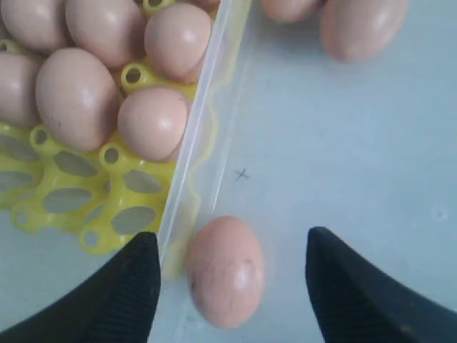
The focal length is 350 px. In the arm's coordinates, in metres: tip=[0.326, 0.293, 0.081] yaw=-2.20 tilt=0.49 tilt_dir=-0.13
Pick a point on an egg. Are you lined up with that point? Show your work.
Egg: pixel (227, 271)
Spot straight below the gripper: (266, 223)
Offset right in the picture ~ -0.015 m
Offset up in the picture ~ -0.021 m
Picture right, in the arm's axes = (cos(yaw), sin(yaw)) = (cos(-2.20), sin(-2.20)) = (-0.589, -0.808)
Picture up, in the arm's axes = (-sin(yaw), cos(yaw)) = (0.808, -0.589)
Move = offset right * picture right + offset up * picture up = -0.015 * (-0.589, -0.808) + (-0.021) * (0.808, -0.589) = (-0.008, 0.024) m
Goal = tip + move = (0.326, 0.293) + (-0.008, 0.024) = (0.318, 0.317) m
Length of the move = sqrt((-0.008)**2 + 0.024**2) = 0.025 m
Lined up (within 0.02 m)? 0.025 >= 0.02, so no
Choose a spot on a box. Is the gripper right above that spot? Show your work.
Box: pixel (208, 107)
Spot straight below the gripper: (266, 223)
Offset right in the picture ~ -0.029 m
Offset up in the picture ~ 0.065 m
Picture right, in the arm's axes = (cos(yaw), sin(yaw)) = (cos(-2.20), sin(-2.20)) = (-0.589, -0.808)
Picture up, in the arm's axes = (-sin(yaw), cos(yaw)) = (0.808, -0.589)
Move = offset right * picture right + offset up * picture up = -0.029 * (-0.589, -0.808) + 0.065 * (0.808, -0.589) = (0.070, -0.015) m
Goal = tip + move = (0.326, 0.293) + (0.070, -0.015) = (0.396, 0.278) m
Length of the move = sqrt(0.070**2 + (-0.015)**2) = 0.072 m
Lined up (within 0.02 m)? 0.072 >= 0.02, so no
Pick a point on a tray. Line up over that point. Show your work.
Tray: pixel (43, 207)
Spot straight below the gripper: (266, 223)
Offset right in the picture ~ -0.129 m
Offset up in the picture ~ 0.007 m
Picture right, in the arm's axes = (cos(yaw), sin(yaw)) = (cos(-2.20), sin(-2.20)) = (-0.589, -0.808)
Picture up, in the arm's axes = (-sin(yaw), cos(yaw)) = (0.808, -0.589)
Move = offset right * picture right + offset up * picture up = -0.129 * (-0.589, -0.808) + 0.007 * (0.808, -0.589) = (0.082, 0.100) m
Goal = tip + move = (0.326, 0.293) + (0.082, 0.100) = (0.408, 0.393) m
Length of the move = sqrt(0.082**2 + 0.100**2) = 0.129 m
Lined up to begin with (within 0.02 m)? 0.129 >= 0.02, so no
